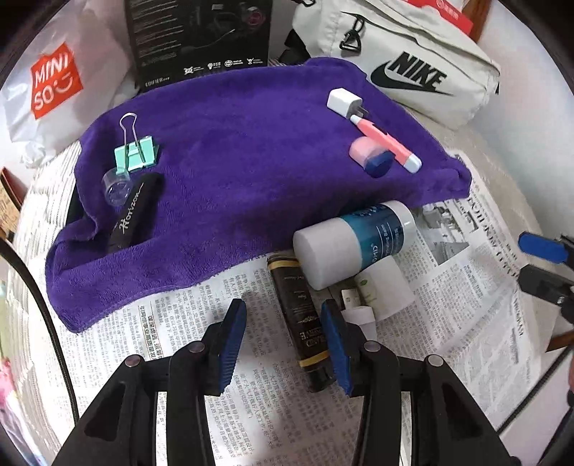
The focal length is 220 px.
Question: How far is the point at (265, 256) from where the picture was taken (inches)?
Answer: About 5.5 inches.

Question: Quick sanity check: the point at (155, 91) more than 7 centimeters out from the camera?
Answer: Yes.

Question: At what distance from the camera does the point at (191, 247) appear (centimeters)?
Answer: Maybe 10.6 centimeters.

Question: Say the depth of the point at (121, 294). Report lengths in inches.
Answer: Its depth is about 4.3 inches.

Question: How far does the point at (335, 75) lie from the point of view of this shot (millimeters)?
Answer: It's about 219 millimeters away.

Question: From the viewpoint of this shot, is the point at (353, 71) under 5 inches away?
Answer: No.

